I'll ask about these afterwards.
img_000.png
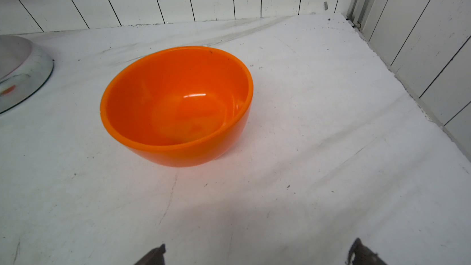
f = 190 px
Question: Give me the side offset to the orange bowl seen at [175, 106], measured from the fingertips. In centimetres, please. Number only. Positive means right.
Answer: -8.2

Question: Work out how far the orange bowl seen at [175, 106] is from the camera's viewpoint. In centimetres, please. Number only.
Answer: 18.7

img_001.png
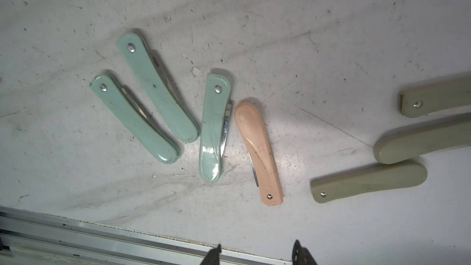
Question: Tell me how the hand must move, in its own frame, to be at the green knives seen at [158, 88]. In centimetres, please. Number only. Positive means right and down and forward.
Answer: -8.9, -5.8, 11.0

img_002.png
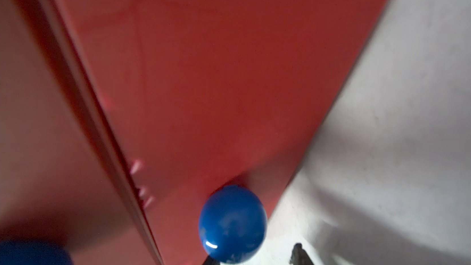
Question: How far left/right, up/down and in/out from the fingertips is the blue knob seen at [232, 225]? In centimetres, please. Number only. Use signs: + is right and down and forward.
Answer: -1.1, -2.9, -0.7

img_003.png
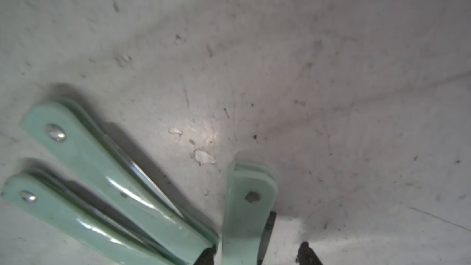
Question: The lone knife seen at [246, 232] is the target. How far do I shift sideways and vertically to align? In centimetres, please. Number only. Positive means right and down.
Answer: -0.7, -1.4

